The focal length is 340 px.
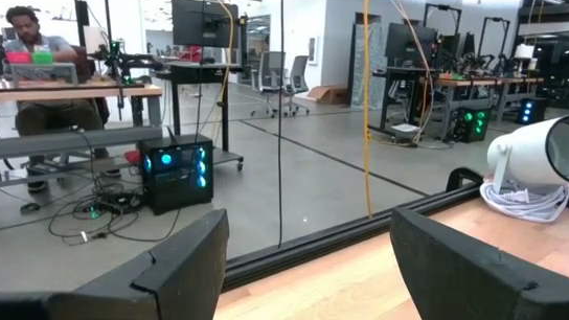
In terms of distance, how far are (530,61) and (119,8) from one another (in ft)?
18.745

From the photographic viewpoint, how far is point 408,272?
0.315 ft

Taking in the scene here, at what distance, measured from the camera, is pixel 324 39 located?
240.41 inches

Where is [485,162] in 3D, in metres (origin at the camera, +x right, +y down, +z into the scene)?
(2.261, 0.030, 3.806)

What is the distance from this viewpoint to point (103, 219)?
2.225 m

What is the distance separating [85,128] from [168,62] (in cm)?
78.7

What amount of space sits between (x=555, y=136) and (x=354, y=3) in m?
6.204

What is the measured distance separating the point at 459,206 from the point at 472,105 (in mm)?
4740

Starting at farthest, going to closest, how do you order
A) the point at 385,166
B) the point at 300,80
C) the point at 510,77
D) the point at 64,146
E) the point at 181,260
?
the point at 300,80, the point at 510,77, the point at 385,166, the point at 64,146, the point at 181,260

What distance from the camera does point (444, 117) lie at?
4.621 meters

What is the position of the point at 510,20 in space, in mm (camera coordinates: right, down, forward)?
(3536, -2182, 5278)

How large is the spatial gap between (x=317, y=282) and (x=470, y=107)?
5045 millimetres

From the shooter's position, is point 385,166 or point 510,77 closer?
point 385,166

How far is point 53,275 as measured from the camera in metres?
1.670

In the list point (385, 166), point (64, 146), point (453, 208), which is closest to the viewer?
point (453, 208)

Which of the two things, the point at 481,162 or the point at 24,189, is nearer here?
the point at 24,189

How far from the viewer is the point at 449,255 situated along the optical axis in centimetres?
7.7

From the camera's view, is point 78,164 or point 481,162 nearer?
point 78,164

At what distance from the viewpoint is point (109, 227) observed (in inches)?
83.67

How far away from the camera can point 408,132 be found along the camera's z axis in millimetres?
4411

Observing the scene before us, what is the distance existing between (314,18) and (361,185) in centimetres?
403.7

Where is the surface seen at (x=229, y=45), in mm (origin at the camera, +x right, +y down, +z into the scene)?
(-443, -921, 2717)

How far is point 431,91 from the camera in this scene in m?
4.443
